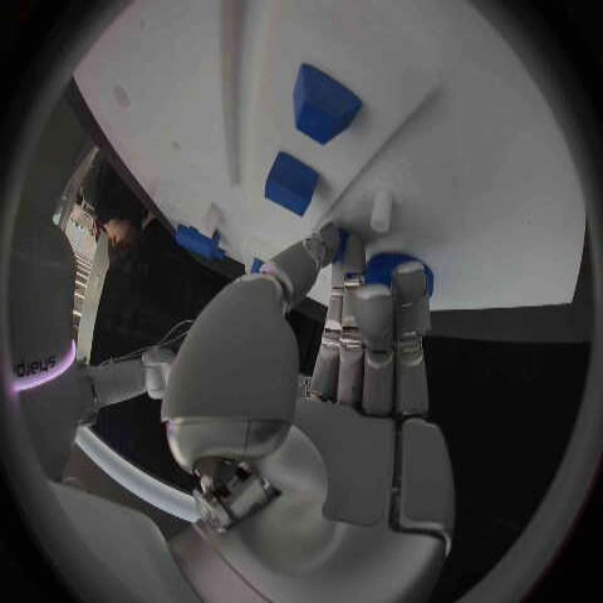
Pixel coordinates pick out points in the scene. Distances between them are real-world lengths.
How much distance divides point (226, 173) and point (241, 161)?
0.040 ft

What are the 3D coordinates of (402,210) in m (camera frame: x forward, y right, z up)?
(0.080, 0.055, 0.041)

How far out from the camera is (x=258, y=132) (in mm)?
67

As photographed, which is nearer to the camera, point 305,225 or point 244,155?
point 244,155

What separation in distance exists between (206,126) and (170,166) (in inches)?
2.70

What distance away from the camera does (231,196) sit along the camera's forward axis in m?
0.13

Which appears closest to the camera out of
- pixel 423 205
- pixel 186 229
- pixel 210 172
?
pixel 423 205

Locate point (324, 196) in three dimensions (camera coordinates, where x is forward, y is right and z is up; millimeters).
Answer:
(88, 12, 47)

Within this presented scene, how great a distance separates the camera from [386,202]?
0.249 ft

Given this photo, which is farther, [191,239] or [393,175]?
[191,239]

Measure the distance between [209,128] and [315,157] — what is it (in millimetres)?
58

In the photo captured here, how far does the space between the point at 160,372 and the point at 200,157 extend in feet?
1.46

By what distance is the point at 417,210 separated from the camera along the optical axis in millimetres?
75

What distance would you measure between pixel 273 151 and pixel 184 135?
0.06 m

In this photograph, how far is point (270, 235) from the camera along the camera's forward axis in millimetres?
171

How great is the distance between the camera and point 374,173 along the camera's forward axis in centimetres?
6.9

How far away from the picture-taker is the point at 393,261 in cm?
11.4

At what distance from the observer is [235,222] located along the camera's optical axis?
17.2 cm

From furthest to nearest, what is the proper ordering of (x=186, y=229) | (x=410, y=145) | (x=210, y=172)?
(x=186, y=229), (x=210, y=172), (x=410, y=145)

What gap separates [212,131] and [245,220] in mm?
98

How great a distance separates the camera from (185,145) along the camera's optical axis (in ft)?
0.24

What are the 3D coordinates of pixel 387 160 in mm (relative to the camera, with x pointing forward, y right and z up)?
(60, 37, 50)
